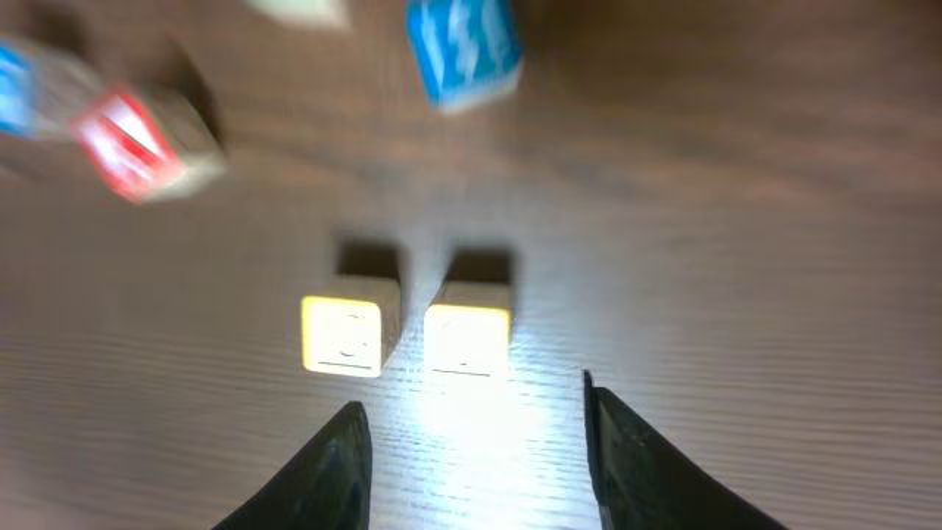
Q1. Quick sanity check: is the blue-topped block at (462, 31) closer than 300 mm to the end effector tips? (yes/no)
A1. Yes.

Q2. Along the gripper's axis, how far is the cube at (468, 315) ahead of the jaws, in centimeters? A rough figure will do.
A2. Close to 8 cm.

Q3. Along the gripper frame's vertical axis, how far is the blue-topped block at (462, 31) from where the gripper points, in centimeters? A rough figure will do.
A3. Move the gripper 8 cm up.

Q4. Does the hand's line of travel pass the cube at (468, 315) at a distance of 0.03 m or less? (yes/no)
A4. Yes.

